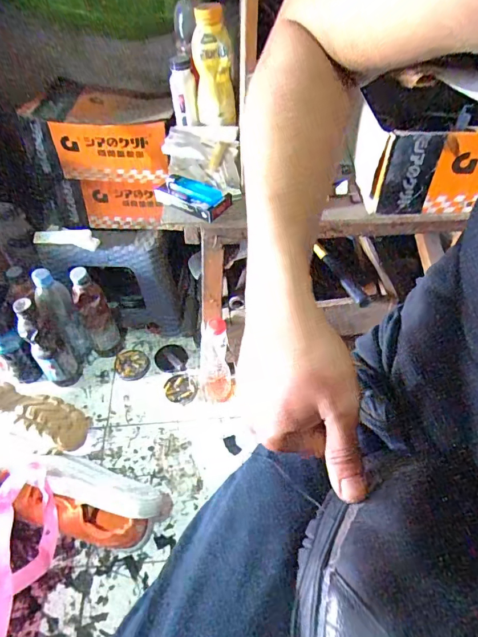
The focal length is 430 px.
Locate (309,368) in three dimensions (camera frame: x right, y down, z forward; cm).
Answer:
(4.4, 3.1, 26.8)

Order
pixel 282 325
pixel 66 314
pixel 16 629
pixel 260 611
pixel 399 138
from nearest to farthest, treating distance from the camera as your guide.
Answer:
pixel 260 611, pixel 282 325, pixel 399 138, pixel 16 629, pixel 66 314

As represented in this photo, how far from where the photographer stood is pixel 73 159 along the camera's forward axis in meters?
0.752

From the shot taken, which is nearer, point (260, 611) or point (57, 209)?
point (260, 611)

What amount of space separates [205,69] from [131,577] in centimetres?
80.5

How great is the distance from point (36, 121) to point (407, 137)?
565mm

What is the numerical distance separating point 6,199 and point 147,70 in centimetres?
35.0

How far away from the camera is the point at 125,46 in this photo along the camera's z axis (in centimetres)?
68.4

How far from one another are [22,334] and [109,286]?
0.204 meters

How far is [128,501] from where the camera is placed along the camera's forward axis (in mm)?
677

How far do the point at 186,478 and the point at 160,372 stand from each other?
24.1 centimetres

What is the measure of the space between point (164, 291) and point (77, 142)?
0.344 metres

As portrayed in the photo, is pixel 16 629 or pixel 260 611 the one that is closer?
pixel 260 611

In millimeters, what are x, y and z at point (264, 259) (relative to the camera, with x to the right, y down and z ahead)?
(19, -45, 326)

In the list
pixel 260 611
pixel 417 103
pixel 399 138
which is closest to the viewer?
pixel 260 611

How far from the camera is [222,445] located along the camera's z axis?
2.745 feet

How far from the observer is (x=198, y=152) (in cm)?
67.8

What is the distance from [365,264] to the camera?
0.751 metres

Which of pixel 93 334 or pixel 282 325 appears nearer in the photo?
pixel 282 325

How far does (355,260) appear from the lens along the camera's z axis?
744mm

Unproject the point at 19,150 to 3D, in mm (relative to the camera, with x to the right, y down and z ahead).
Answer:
(-372, -285, 726)

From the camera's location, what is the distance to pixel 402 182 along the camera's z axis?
540 millimetres

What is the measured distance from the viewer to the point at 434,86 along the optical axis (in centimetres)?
54.8
